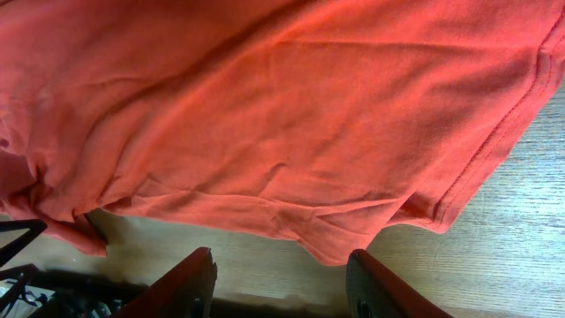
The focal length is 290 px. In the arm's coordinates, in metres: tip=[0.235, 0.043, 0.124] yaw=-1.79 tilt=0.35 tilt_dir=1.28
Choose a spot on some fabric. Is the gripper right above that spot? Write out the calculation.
Fabric: pixel (311, 123)
Spot straight below the gripper: (341, 141)
Error right in the picture ≈ -0.023 m
Error up in the picture ≈ 0.010 m
Picture right, in the arm's axes = (cos(yaw), sin(yaw)) = (cos(-1.79), sin(-1.79)) = (-0.217, -0.976)
Picture up, in the arm's axes = (-sin(yaw), cos(yaw)) = (0.976, -0.217)
Move = error right · picture right + error up · picture up = -0.023 · (-0.217, -0.976) + 0.010 · (0.976, -0.217) = (0.015, 0.020) m
Goal = tip + move = (0.235, 0.043) + (0.015, 0.020) = (0.250, 0.063) m
Distance to move = √(0.015² + 0.020²) = 0.025 m
Lined up (within 0.02 m)? 0.025 ≥ 0.02, so no
